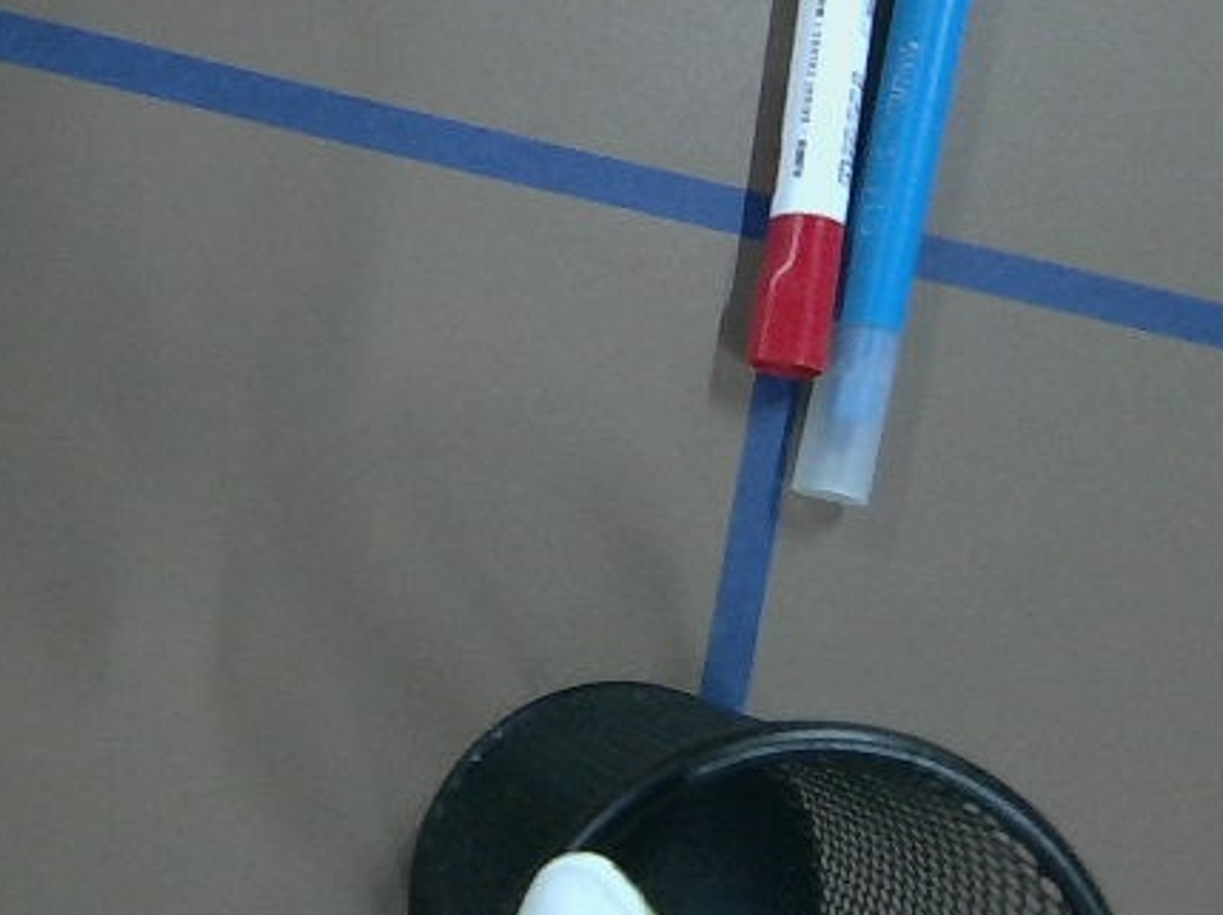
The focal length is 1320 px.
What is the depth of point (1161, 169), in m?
0.294
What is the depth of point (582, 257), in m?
0.273
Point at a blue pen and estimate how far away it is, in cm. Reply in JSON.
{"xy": [842, 437], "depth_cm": 26.7}
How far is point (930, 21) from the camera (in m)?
0.277
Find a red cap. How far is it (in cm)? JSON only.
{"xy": [802, 255], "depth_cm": 26.7}
